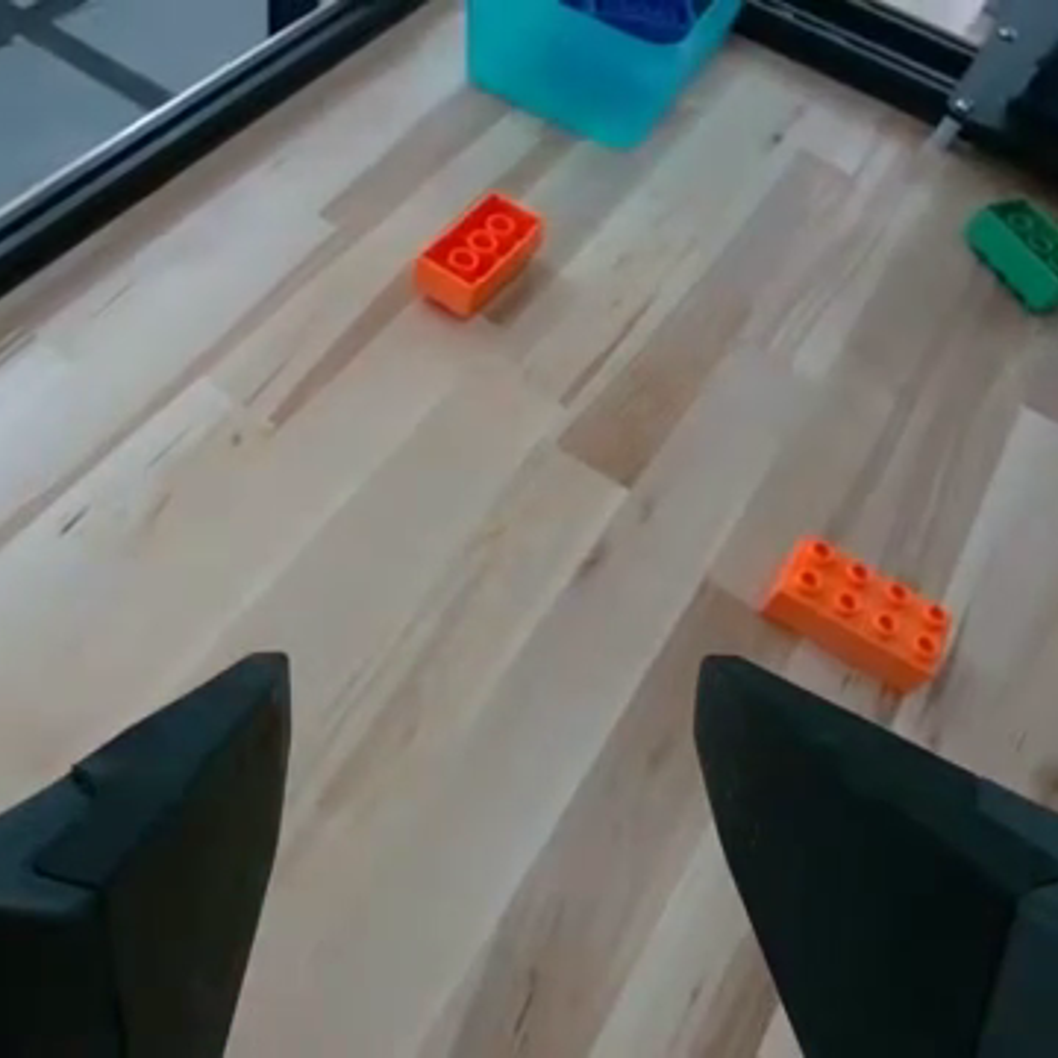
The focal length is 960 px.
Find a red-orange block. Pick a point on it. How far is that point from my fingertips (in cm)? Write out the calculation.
Where the fingertips would meet: pixel (511, 704), depth: about 11.0 cm
Red-orange block: pixel (839, 603), depth: about 35.8 cm
Ahead = object depth - fingertip depth = 35.8 - 11.0 = 24.8 cm
Right of the fingertips: about 14.6 cm
Down from the fingertips: about 0.6 cm
Distance = sqrt(ahead^2 + right^2 + down^2) = sqrt(24.8^2 + 14.6^2 + 0.6^2) = 28.8 cm
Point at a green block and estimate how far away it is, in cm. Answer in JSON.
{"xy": [1021, 245], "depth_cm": 48.7}
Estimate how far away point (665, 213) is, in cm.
50.0
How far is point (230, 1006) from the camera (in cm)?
8.7
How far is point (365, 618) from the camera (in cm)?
35.3
